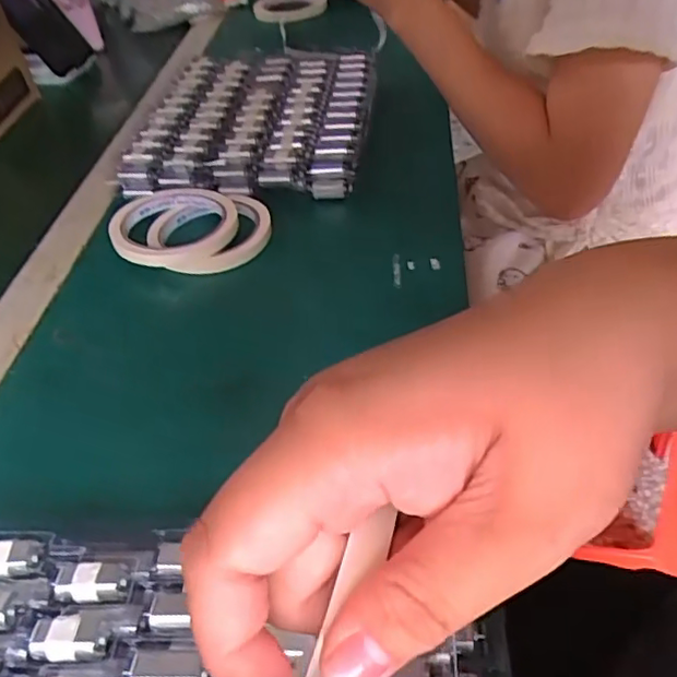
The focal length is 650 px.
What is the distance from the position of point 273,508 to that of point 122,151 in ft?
1.711

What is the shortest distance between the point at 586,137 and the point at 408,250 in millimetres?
170

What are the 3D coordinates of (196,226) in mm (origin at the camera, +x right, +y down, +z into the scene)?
(-118, -93, 540)

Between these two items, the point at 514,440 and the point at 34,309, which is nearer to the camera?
the point at 514,440

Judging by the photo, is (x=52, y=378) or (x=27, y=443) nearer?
(x=27, y=443)

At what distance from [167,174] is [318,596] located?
472 millimetres

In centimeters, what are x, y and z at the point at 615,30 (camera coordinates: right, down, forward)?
(17.6, -19.6, 41.4)

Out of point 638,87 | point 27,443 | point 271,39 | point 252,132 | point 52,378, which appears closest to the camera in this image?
point 27,443

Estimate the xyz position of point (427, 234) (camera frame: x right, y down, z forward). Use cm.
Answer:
(6.9, -8.0, 50.2)

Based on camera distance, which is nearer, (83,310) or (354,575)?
(354,575)

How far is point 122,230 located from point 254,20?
0.556 metres

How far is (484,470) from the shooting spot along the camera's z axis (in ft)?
0.447

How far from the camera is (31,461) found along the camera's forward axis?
1.192 feet

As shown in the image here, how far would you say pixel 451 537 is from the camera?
0.137 m

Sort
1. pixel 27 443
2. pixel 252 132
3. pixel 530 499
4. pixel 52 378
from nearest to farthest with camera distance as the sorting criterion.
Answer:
pixel 530 499 → pixel 27 443 → pixel 52 378 → pixel 252 132

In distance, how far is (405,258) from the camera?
1.576ft

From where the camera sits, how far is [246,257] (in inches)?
19.23

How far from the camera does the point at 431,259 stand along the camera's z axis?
0.476 m

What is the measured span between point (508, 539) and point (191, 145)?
518 mm

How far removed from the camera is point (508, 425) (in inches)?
5.35

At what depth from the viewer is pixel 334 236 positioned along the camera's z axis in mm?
517

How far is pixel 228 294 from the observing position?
47.1 centimetres

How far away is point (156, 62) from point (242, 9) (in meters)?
0.174
